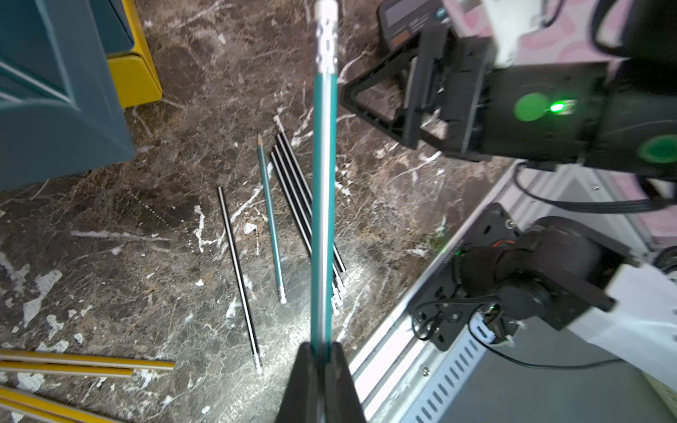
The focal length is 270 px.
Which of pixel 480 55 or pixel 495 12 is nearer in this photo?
pixel 480 55

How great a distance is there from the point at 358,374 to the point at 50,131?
0.332 metres

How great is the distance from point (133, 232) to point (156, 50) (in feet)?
0.611

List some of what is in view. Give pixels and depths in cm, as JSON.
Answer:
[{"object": "teal pencil", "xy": [324, 172], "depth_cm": 8.5}]

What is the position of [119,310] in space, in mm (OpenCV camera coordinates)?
(-211, 89, 250)

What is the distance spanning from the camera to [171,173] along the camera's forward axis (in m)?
0.275

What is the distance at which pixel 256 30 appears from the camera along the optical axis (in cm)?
31.9

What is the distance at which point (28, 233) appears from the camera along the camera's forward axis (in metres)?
0.232

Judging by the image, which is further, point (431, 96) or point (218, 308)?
point (218, 308)

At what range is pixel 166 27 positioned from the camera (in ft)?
0.936

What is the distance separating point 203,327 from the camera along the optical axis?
0.895 feet

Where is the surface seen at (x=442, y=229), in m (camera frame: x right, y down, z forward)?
(0.138, 0.023, 0.377)

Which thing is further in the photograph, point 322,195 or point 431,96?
point 431,96

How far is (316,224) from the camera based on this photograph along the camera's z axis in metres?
0.088

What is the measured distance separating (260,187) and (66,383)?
0.796 feet

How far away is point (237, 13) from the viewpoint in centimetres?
31.3

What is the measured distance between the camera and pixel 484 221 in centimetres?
39.1

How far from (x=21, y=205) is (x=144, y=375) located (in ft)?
0.616
